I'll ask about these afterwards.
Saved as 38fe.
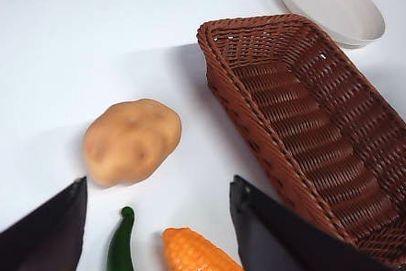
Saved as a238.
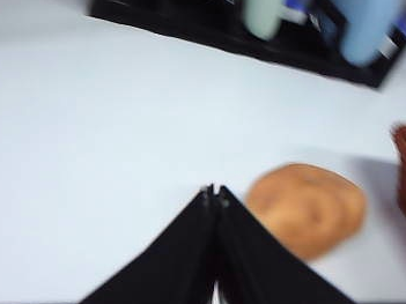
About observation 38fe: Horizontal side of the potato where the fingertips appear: right
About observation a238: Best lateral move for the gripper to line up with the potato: right.
